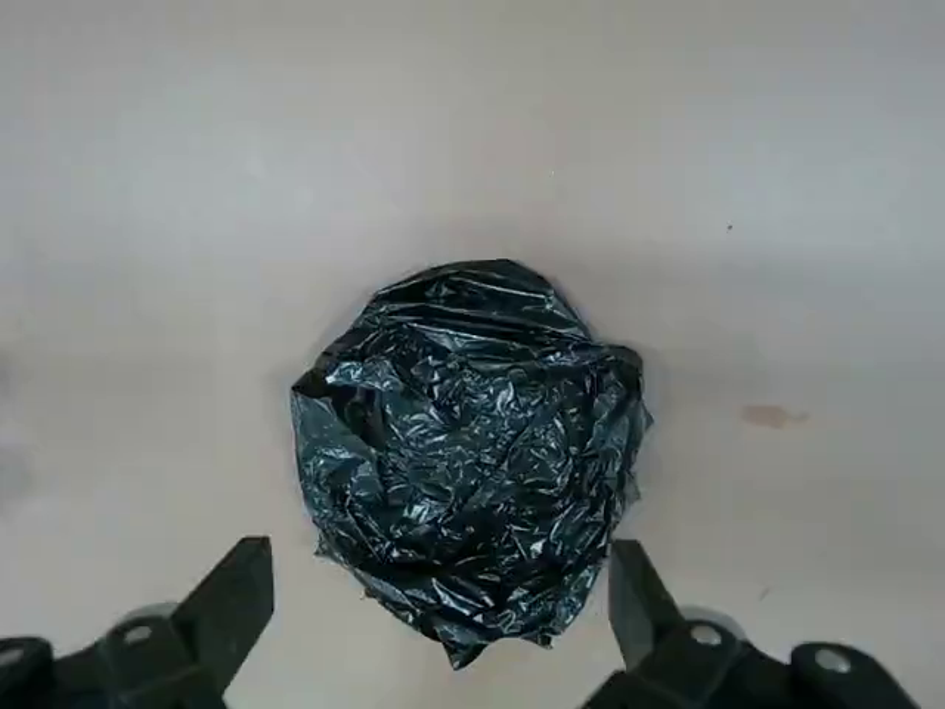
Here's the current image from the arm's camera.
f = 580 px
Estimate the distance between the fingertips and the black bag at (470, 429).
A) 400 mm
B) 1670 mm
C) 196 mm
D) 817 mm
=> A
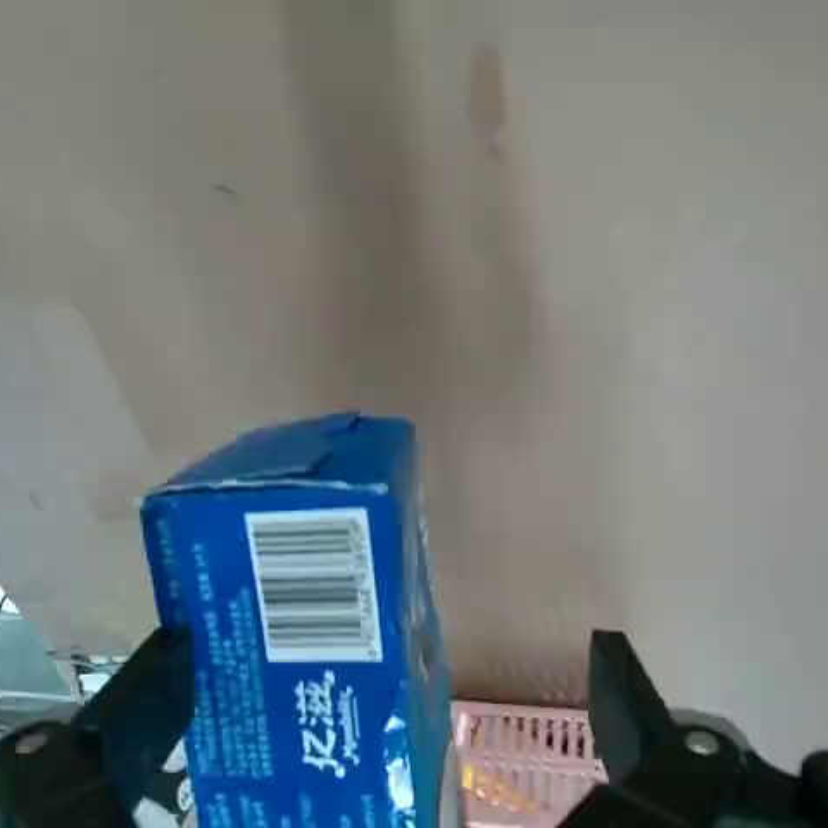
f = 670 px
Estimate the distance between the fingertips and the blue pack at (285, 544).
A) 38 mm
B) 18 mm
=> A
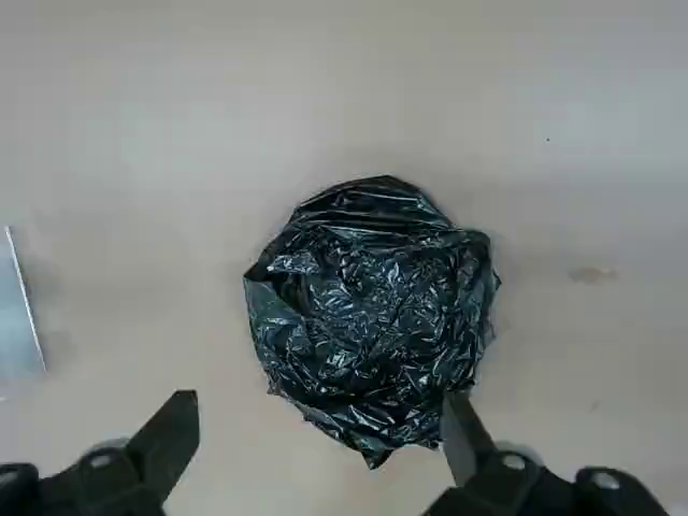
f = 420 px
Estimate the distance between the fingertips and the black bag at (371, 292).
A) 415 mm
B) 268 mm
C) 641 mm
=> A
